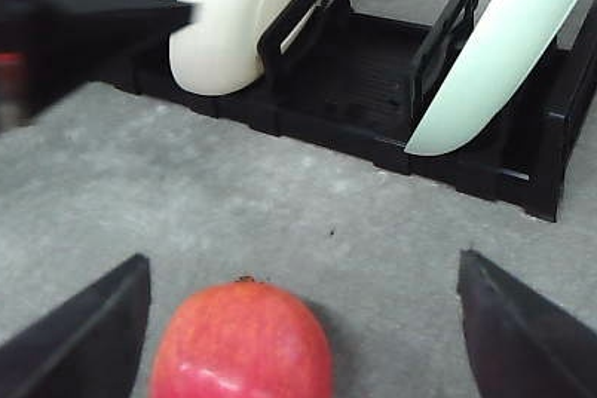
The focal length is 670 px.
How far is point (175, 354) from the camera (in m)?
0.268
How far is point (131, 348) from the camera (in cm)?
11.2
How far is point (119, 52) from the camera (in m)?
0.297
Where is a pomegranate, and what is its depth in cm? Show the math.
Position in the image: (241, 374)
Edge pixels: (152, 374), (333, 374)
Span in pixels = 333 - 152 = 181 px
Real span ~ 7.4 cm
Distance = focal length * real span / span in pixels = 670 * 7.4 / 181 = 27.4 cm
